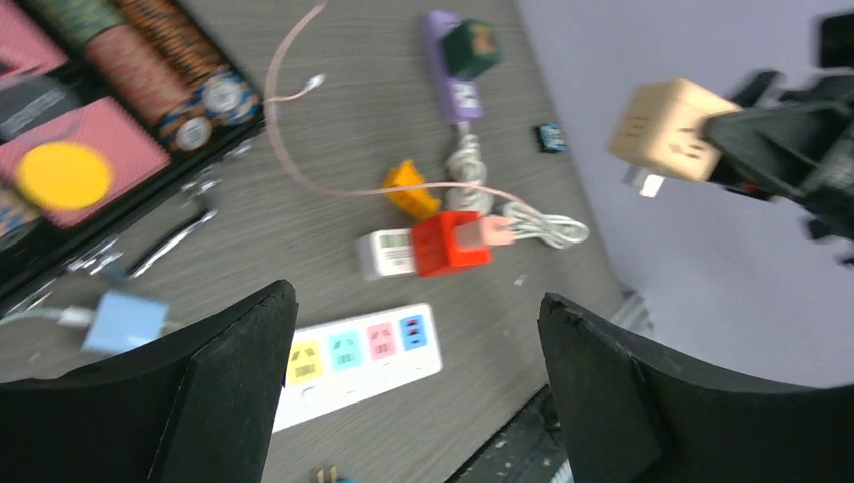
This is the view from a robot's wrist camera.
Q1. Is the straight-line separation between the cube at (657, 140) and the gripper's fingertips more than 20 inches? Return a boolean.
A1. false

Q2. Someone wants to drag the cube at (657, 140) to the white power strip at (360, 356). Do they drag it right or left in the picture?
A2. left

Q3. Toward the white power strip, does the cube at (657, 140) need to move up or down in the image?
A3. down

